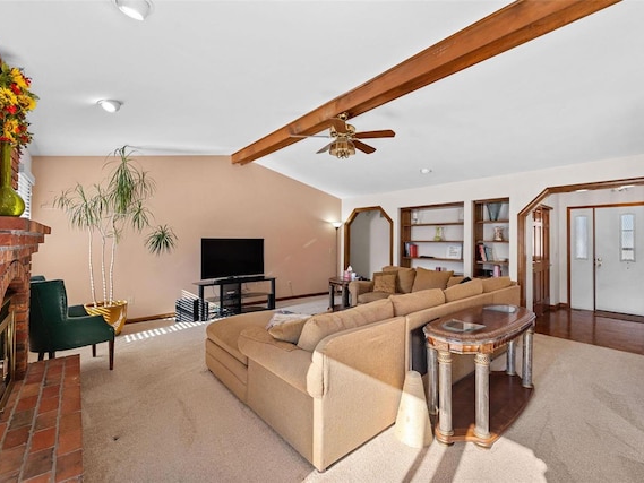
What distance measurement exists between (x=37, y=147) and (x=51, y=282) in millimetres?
2247

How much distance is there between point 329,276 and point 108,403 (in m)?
5.36

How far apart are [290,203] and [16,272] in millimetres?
5108

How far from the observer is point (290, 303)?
6685 millimetres

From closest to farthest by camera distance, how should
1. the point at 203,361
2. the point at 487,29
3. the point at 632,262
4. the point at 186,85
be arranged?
1. the point at 487,29
2. the point at 186,85
3. the point at 203,361
4. the point at 632,262

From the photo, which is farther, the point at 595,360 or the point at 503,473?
the point at 595,360

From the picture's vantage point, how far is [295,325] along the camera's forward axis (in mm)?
2220

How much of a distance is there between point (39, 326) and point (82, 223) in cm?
221

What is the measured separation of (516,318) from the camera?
247cm

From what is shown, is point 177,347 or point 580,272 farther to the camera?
point 580,272

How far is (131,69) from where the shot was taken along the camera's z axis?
2620 millimetres

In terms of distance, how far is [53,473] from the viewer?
150cm

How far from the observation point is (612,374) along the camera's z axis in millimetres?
3064

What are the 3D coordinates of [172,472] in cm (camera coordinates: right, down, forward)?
(-84, 131, 193)

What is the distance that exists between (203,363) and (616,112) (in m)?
4.79

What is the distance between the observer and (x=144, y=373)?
3317 mm

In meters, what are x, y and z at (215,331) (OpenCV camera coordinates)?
(-0.96, 0.82, 3.08)

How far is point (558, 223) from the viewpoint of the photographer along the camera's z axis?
19.8ft

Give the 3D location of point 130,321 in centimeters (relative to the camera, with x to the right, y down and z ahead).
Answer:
(-292, 123, 527)

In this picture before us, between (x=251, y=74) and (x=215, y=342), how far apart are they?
7.83ft

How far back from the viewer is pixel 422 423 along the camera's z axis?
82.0 inches

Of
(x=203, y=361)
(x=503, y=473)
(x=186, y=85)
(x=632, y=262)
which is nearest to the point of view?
(x=503, y=473)
